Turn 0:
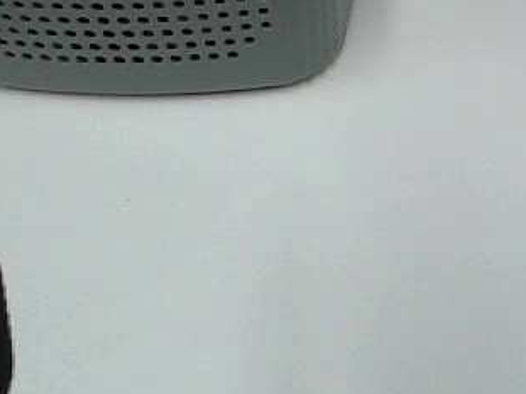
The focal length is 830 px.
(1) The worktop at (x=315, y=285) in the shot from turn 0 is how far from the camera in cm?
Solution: 40.8 cm.
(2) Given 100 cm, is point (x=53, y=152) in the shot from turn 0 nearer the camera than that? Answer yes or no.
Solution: Yes.
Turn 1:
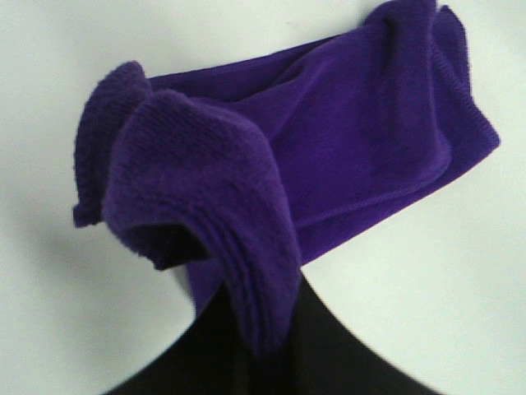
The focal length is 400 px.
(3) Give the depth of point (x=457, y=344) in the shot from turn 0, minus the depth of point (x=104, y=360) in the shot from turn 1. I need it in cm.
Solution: 17.4 cm.
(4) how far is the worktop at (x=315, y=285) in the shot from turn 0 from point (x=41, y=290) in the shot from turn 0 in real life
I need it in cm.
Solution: 13.4 cm.
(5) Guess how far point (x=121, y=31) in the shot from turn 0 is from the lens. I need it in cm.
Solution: 43.6 cm.
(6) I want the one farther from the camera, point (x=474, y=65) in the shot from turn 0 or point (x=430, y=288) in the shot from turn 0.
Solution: Point (x=474, y=65) in the shot from turn 0.
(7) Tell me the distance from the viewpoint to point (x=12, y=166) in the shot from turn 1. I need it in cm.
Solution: 20.2 cm.
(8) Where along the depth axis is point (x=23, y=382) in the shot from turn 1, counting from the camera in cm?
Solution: 19.9 cm.
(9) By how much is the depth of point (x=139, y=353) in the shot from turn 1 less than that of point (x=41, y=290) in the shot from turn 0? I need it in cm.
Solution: 21.8 cm.
